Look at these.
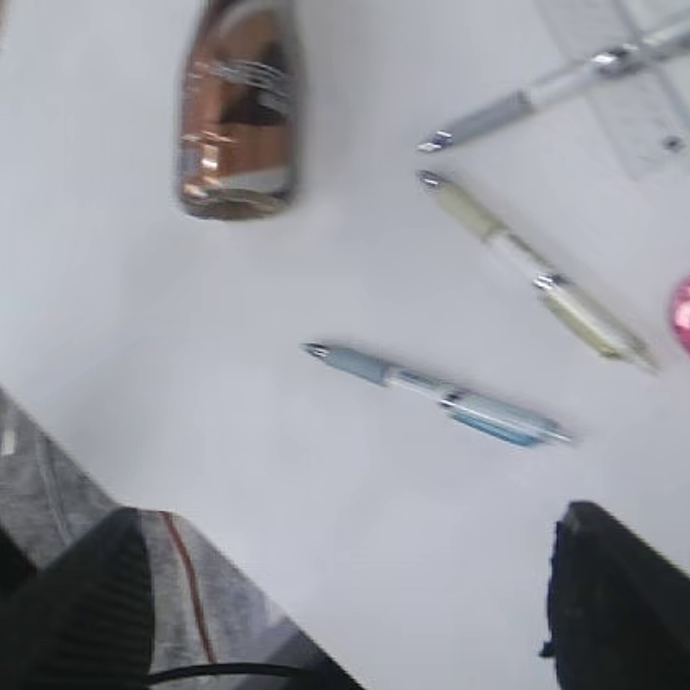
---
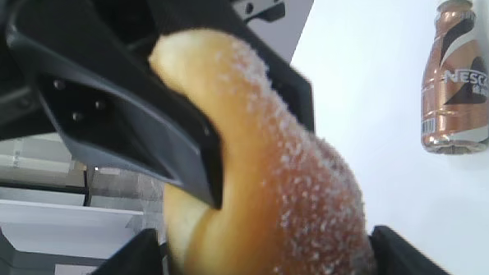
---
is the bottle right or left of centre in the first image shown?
Left

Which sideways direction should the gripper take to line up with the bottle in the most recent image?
Right

